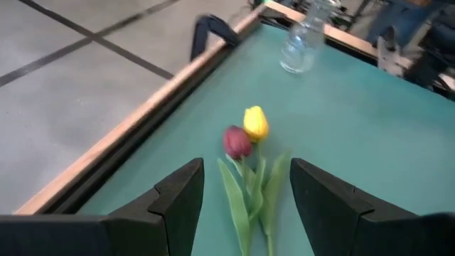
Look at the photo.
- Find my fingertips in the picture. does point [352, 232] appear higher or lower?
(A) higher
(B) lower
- B
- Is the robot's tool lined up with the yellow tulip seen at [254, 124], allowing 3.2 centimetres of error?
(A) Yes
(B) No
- B
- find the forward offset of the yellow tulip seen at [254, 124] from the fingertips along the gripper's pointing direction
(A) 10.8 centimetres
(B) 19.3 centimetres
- B
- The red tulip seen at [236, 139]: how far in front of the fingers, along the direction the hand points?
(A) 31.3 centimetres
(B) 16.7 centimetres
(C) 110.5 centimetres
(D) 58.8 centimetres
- B
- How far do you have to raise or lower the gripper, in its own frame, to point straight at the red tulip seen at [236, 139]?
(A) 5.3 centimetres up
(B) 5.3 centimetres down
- B
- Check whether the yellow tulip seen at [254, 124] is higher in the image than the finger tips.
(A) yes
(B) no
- A
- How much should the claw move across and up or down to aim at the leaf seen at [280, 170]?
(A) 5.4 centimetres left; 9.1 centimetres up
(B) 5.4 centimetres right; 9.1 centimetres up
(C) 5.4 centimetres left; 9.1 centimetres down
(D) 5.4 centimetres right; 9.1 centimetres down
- D
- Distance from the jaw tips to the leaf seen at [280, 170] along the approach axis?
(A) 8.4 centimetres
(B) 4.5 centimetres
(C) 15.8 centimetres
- C
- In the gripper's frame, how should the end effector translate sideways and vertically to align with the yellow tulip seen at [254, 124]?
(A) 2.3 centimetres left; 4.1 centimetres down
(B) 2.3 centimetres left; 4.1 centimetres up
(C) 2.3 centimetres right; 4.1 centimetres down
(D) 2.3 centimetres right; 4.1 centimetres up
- C
